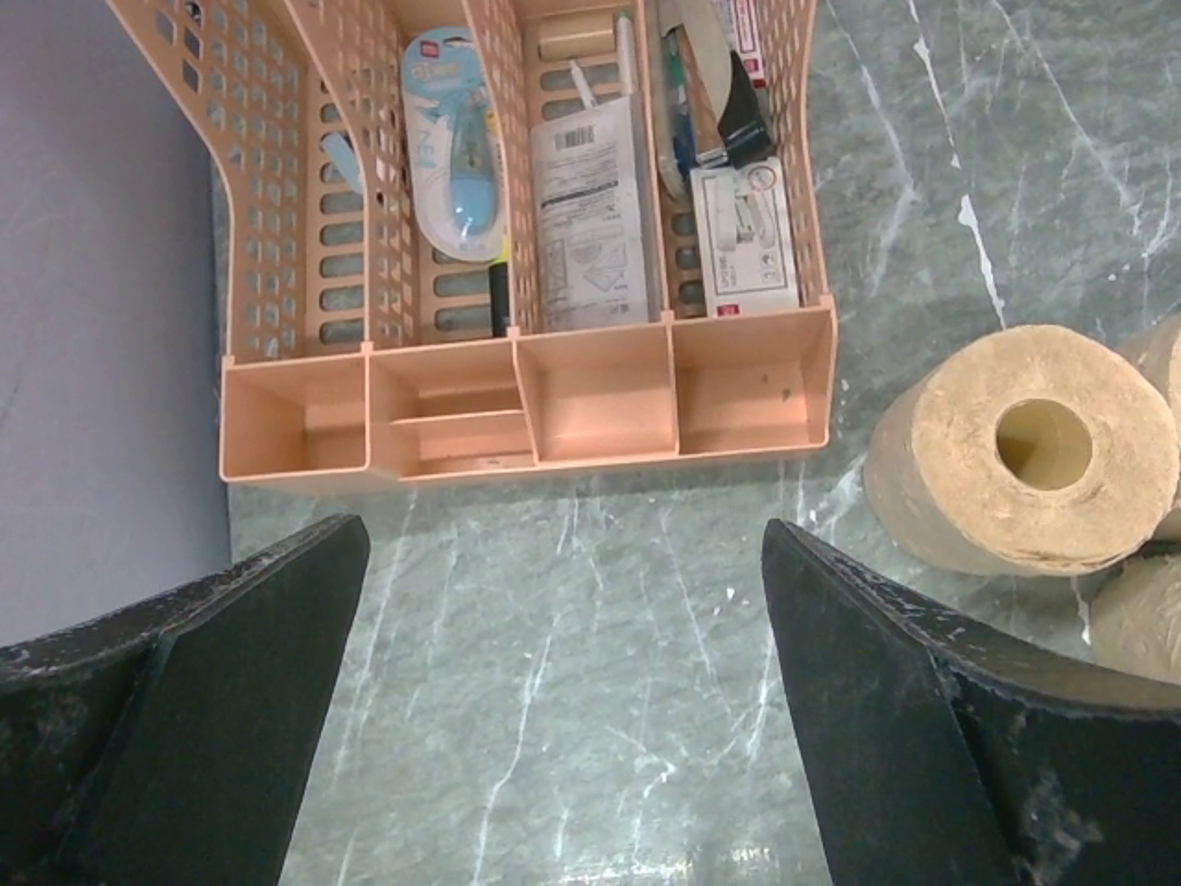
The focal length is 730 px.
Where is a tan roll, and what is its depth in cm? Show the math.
Pixel: (1026, 460)
Endpoints: (1022, 327), (1022, 573)
Span in the image = 573 - 327 = 246 px
Actual span: about 11.2 cm
Distance = focal length * actual span / span in the image = 730 * 11.2 / 246 = 33.2 cm
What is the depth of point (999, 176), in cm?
45.2
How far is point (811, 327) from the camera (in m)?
0.38
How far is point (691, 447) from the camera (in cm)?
44.0
